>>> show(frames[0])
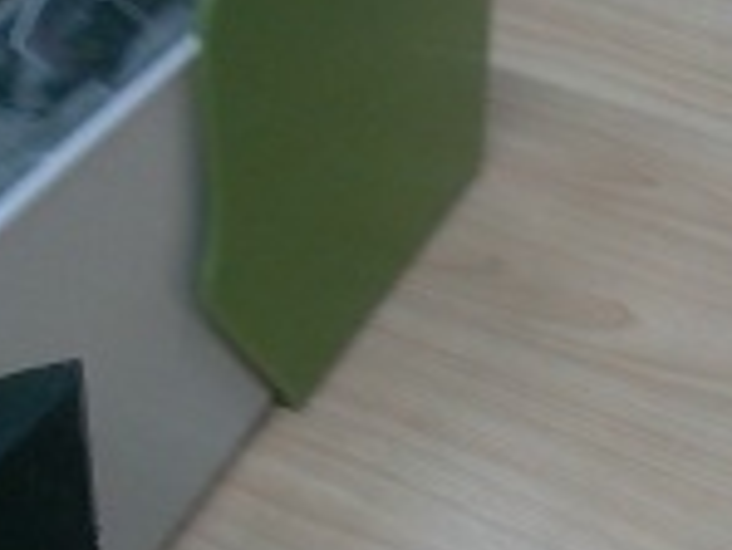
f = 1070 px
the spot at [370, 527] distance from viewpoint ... 25cm
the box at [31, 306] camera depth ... 18cm
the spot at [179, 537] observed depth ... 25cm
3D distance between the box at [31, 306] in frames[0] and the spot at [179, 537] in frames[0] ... 10cm
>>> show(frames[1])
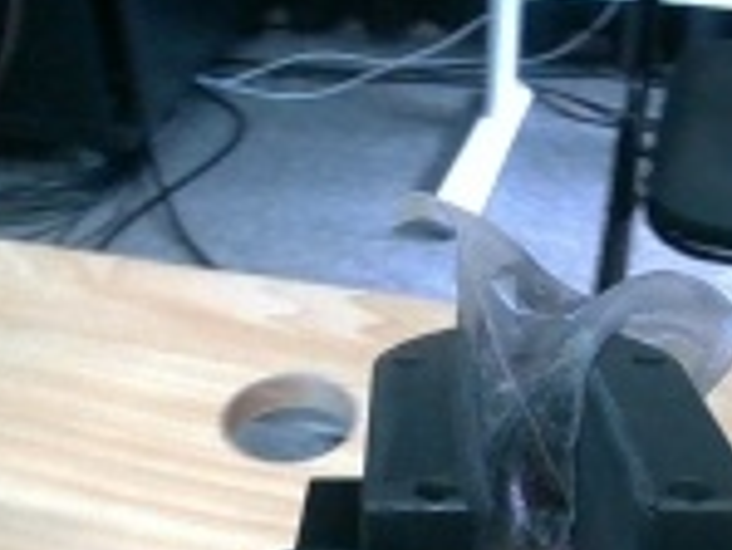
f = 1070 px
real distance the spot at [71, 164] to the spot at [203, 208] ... 27cm
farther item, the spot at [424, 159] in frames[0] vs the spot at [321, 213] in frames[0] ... The spot at [424, 159] in frames[0]
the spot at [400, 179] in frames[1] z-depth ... 178cm
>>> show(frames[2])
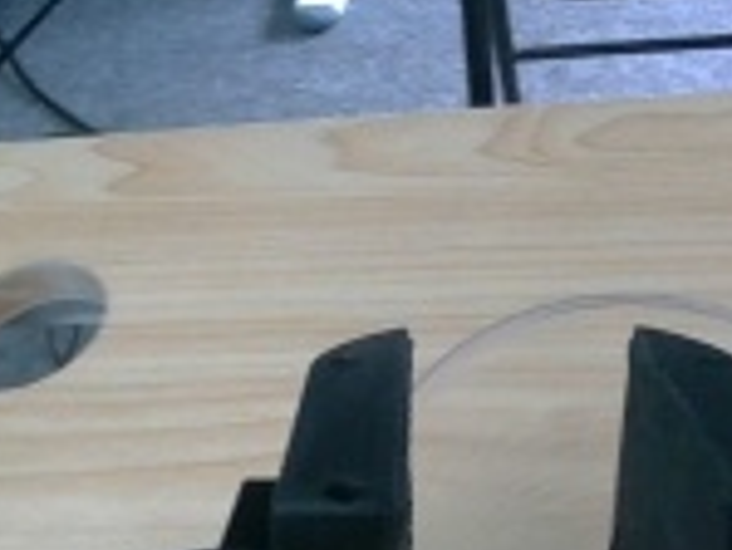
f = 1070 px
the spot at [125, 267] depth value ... 32cm
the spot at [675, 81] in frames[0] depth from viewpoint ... 40cm
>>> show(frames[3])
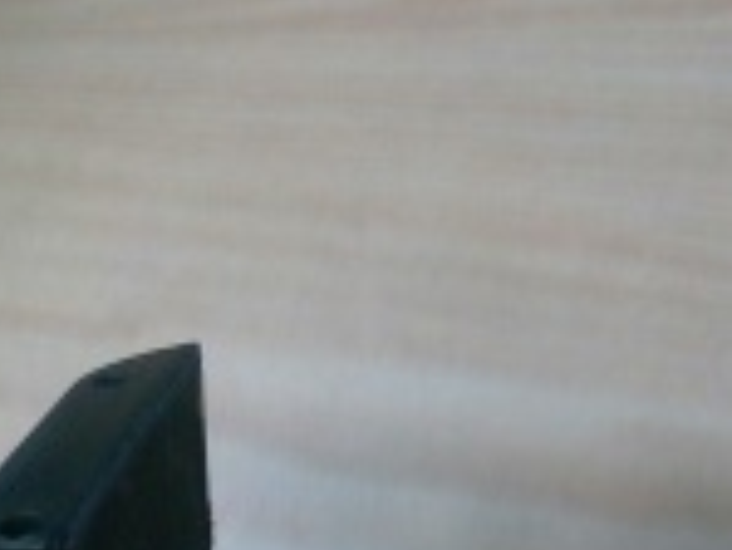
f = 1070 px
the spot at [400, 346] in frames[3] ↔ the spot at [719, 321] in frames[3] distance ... 5cm
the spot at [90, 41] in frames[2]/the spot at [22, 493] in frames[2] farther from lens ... The spot at [90, 41] in frames[2]
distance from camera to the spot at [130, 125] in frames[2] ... 144cm
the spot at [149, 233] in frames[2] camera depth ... 33cm
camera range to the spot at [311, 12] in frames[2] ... 151cm
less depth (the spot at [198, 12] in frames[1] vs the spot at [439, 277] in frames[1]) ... The spot at [439, 277] in frames[1]
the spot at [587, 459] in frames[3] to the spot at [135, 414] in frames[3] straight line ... 7cm
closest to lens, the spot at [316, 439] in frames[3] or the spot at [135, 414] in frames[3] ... The spot at [135, 414] in frames[3]
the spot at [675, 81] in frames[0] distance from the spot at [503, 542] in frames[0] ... 21cm
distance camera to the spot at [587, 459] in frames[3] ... 14cm
